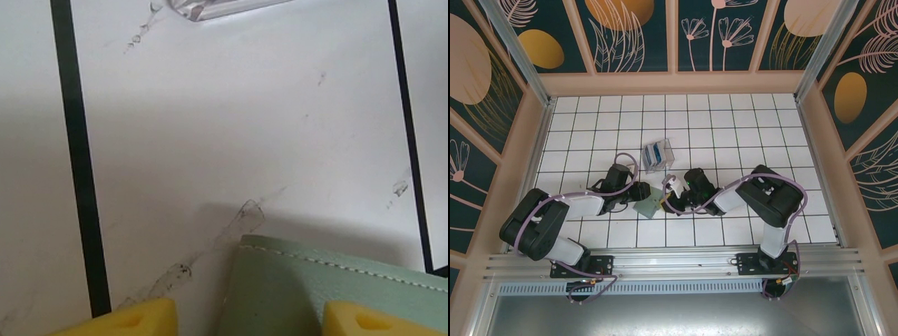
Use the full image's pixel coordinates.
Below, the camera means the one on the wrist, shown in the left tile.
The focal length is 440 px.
Q1. Is the card holder seen at (380, 285) out past 6 cm from the camera? Yes or no?
A1. Yes

Q2. Distance from the card holder seen at (380, 285) to pixel (334, 146), in centimetres?
A2. 3.9 cm or so.

Q3. Which is the more faraway one, pixel (77, 297) or pixel (268, 227)?
A3. Pixel (268, 227) is the more distant one.

Q4. Which sits further from the lens, pixel (10, 291) or pixel (334, 146)?
A4. Pixel (334, 146), by depth.

Q5. Find the distance between pixel (77, 297) and pixel (268, 227). Report lengths in centimetres.
A5. I get 4.7 cm.

Q6. Now find how far pixel (31, 75) is from pixel (33, 190). Report lengths in centimetres.
A6. It comes to 2.2 cm.

